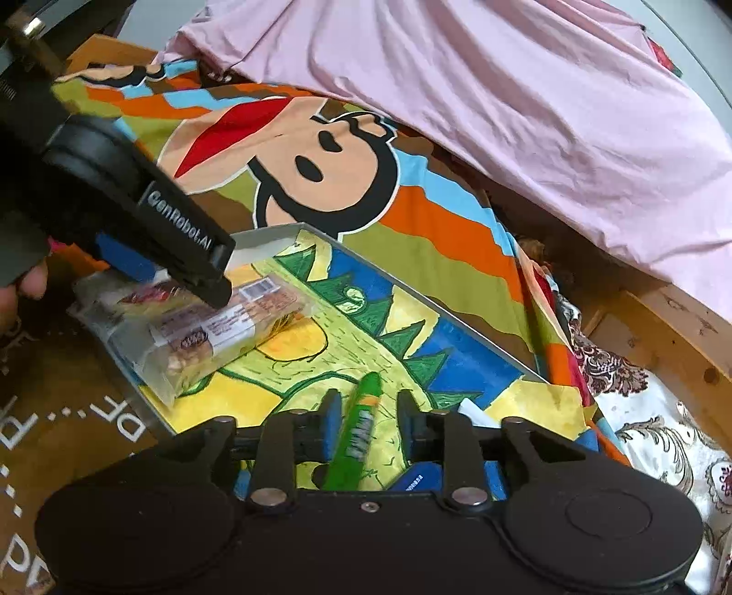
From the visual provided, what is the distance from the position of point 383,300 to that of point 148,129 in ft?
1.119

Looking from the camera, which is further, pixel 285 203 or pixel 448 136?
pixel 448 136

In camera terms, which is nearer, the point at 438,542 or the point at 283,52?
the point at 438,542

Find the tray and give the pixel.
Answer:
(462, 321)

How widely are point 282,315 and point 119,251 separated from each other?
4.68 inches

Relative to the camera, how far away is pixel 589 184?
482mm

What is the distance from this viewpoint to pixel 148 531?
39mm

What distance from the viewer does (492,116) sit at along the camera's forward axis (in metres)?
0.515

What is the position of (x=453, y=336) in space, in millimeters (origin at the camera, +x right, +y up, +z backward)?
(79, -20, -321)

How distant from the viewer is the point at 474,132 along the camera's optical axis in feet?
1.717

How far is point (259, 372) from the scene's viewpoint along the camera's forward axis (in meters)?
0.211

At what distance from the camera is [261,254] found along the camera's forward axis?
1.040 feet

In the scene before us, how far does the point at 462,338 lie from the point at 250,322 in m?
0.200

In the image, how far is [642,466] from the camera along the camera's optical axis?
239 mm

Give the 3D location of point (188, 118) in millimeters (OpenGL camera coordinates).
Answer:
(-237, 255, -344)

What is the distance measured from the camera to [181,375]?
0.154m

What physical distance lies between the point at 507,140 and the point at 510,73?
145mm

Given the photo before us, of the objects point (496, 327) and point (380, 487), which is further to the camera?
point (496, 327)
